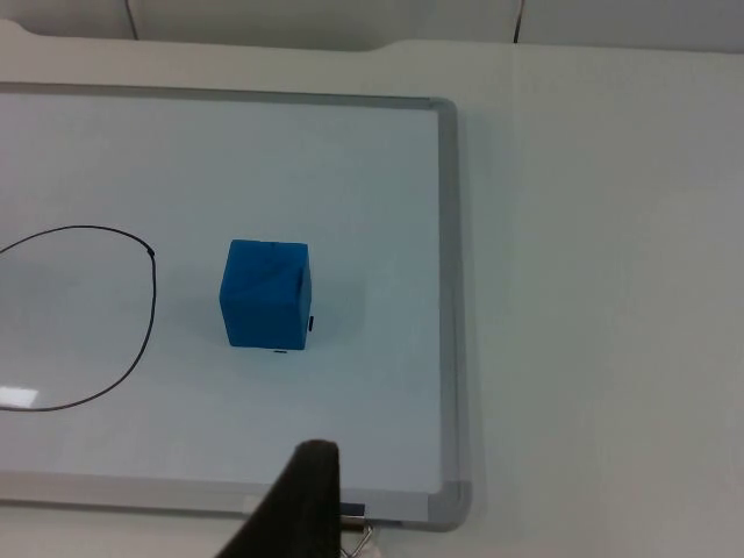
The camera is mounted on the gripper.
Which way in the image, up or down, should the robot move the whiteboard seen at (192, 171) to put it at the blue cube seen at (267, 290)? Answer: down
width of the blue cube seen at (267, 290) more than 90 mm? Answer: no
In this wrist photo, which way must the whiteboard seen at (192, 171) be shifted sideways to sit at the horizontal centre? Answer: right
